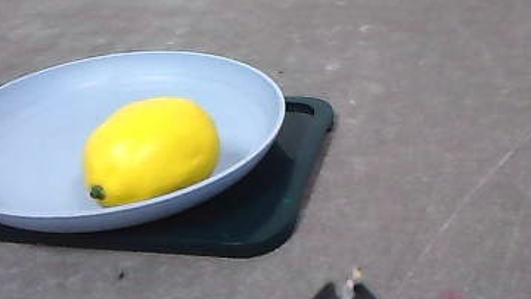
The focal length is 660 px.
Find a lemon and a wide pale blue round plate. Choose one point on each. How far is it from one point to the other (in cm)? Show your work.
Lemon: at (157, 145), depth: about 32.6 cm
Wide pale blue round plate: at (5, 158), depth: about 39.6 cm
Gap across the image: about 10.9 cm
Depth gap = 39.6 - 32.6 = 7.0 cm
Total distance = sqrt(gap across the image^2 + depth gap^2) = sqrt(10.9^2 + 7.0^2) = 13.0 cm
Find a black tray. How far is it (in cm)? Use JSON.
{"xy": [248, 218], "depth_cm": 34.8}
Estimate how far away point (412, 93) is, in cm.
46.9
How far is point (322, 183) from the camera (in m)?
0.381
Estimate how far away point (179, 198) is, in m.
0.323
